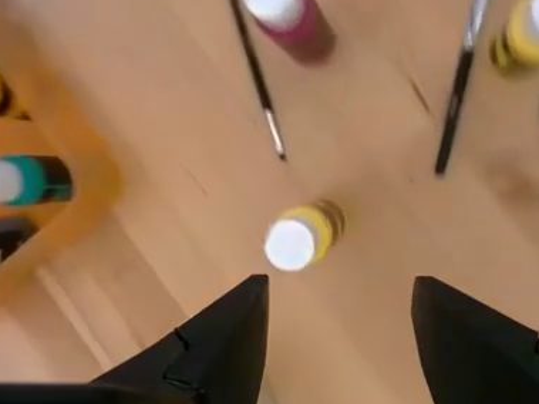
how much further forward from the fingertips to the yellow bottle at 303,234
Use cm.
11.9 cm.
